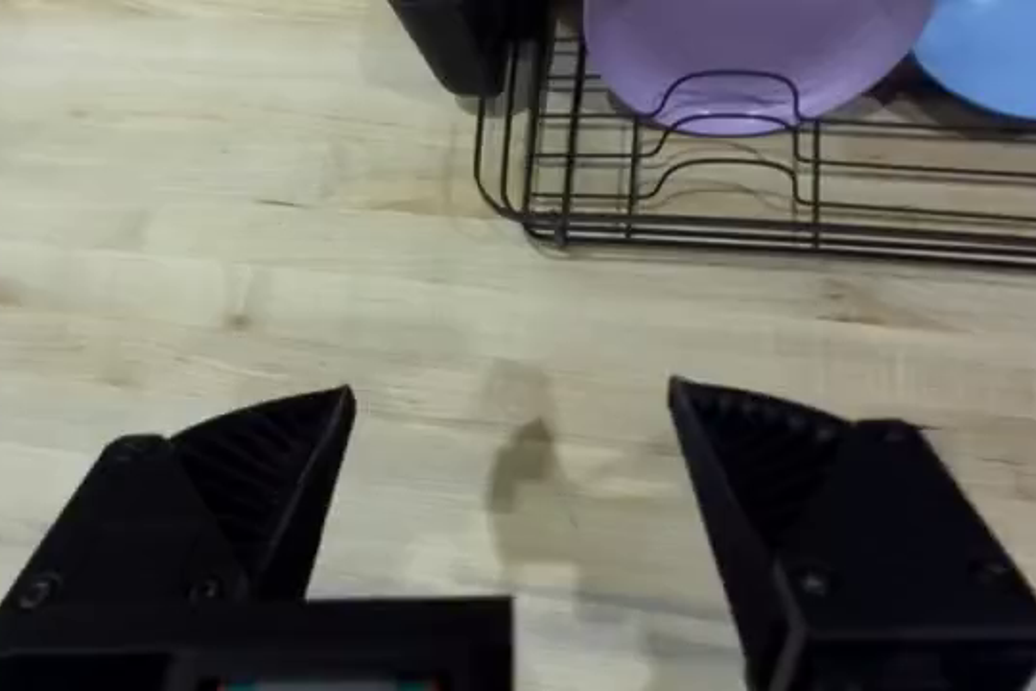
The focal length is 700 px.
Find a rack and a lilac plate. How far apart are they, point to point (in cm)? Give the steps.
Rack: pixel (904, 179), depth ≈ 43.4 cm
Lilac plate: pixel (687, 54), depth ≈ 40.9 cm
Offset in the image plane ≈ 15.6 cm
Depth offset = 43.4 - 40.9 = 2.5 cm
Total distance = √(offset in the image plane² + depth offset²) = √(15.6² + 2.5²) = 15.8 cm
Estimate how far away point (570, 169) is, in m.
0.453
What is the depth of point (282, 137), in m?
0.490
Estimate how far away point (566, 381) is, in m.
0.433
